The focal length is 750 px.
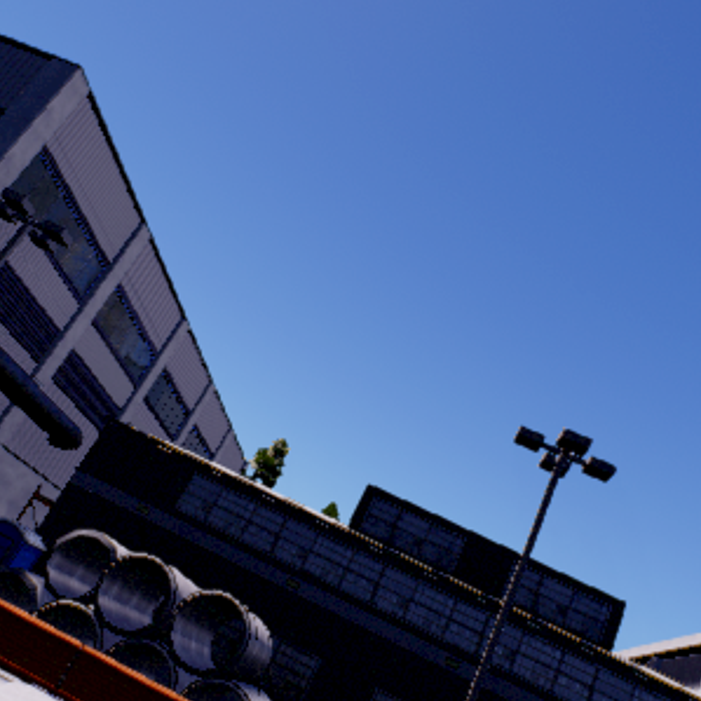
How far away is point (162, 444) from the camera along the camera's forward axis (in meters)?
27.8

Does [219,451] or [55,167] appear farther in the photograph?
[219,451]

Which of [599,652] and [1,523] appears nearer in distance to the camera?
[1,523]

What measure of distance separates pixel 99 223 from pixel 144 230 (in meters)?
2.87

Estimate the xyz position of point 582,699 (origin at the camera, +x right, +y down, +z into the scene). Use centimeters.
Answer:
(763, 1150, 2423)

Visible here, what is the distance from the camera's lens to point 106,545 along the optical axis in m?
20.8

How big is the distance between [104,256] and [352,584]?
50.4ft

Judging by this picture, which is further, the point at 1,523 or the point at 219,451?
the point at 219,451

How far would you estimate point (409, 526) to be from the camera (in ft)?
97.6

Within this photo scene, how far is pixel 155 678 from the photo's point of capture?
2445 centimetres

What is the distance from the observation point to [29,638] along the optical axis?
54.7 feet

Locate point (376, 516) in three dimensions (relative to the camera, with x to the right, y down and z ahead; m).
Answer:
(1.06, 6.73, 29.92)

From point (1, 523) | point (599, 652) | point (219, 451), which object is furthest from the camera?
point (219, 451)

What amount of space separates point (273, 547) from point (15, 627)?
35.4ft

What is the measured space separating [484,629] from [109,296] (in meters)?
19.2

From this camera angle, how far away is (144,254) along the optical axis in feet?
104

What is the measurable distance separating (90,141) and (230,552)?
1475 cm

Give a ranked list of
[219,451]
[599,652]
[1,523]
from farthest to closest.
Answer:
1. [219,451]
2. [599,652]
3. [1,523]

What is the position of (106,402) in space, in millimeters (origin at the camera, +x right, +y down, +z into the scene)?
(-10880, 2372, 33719)

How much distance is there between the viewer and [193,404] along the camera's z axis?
4380cm

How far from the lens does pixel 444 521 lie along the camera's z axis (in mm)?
29667

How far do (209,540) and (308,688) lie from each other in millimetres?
5994

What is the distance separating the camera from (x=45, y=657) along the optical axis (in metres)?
16.5
